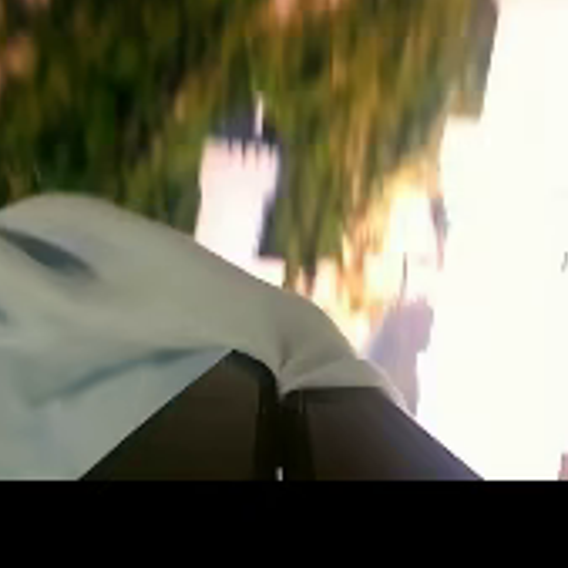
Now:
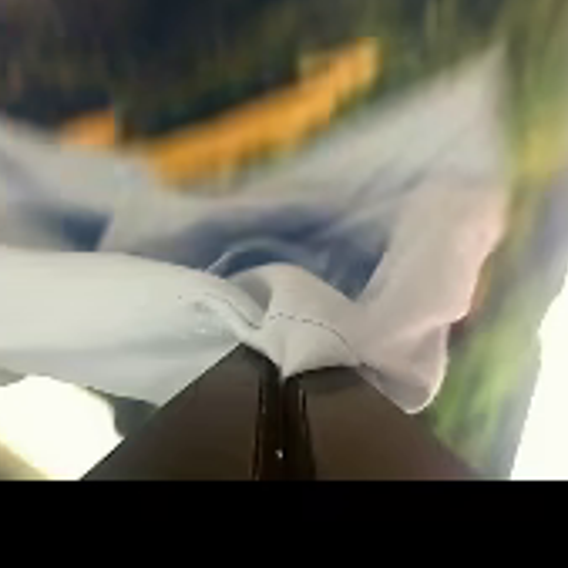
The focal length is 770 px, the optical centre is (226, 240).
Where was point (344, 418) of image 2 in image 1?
on the gripper
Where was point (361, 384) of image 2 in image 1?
on the gripper
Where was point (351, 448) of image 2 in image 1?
on the gripper
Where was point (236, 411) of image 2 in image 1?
on the gripper
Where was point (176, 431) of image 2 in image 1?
on the gripper
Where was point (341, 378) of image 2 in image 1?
on the gripper
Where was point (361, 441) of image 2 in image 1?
on the gripper
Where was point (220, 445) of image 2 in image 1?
on the gripper
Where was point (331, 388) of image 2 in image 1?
on the gripper
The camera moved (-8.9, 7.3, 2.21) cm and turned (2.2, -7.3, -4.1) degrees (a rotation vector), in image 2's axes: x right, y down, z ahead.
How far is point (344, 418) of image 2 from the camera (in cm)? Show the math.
Same point in image 1: it moves with the camera, so can't triangulate
Depth ≈ 11.8 cm
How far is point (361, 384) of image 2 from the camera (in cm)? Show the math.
Same point in image 1: it moves with the camera, so can't triangulate
Depth ≈ 13.1 cm
